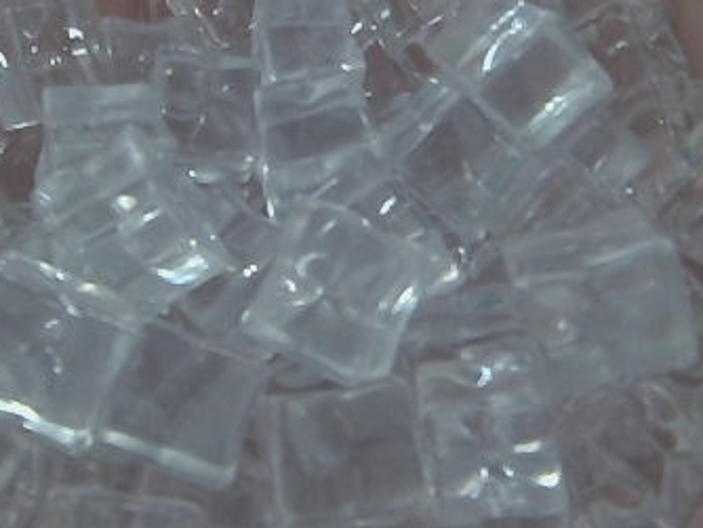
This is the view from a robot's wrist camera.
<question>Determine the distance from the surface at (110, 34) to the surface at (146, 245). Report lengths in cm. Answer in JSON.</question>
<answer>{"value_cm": 5.9}</answer>
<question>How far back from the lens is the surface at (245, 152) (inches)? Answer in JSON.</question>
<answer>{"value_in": 7.8}</answer>
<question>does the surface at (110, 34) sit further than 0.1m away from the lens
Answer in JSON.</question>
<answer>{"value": true}</answer>
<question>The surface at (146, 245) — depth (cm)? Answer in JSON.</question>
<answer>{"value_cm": 16.9}</answer>
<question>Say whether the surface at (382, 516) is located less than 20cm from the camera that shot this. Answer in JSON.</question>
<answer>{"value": true}</answer>
